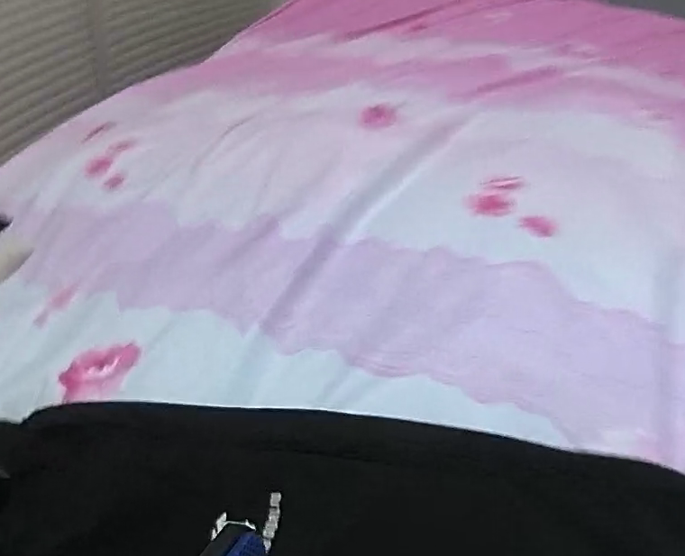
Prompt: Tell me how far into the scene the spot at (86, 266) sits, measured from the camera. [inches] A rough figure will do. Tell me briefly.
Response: Along the camera's viewing axis, the spot at (86, 266) is 21 in out.

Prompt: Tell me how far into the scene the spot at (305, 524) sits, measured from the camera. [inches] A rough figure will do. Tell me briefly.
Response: Along the camera's viewing axis, the spot at (305, 524) is 10 in out.

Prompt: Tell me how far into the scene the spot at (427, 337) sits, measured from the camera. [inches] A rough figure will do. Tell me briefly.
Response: Along the camera's viewing axis, the spot at (427, 337) is 14 in out.

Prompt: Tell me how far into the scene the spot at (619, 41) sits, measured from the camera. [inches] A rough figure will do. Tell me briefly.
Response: Along the camera's viewing axis, the spot at (619, 41) is 41 in out.

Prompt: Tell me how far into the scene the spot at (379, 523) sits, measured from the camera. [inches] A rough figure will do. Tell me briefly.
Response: Along the camera's viewing axis, the spot at (379, 523) is 10 in out.

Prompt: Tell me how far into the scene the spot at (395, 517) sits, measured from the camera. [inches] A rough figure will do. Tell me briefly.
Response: Along the camera's viewing axis, the spot at (395, 517) is 10 in out.

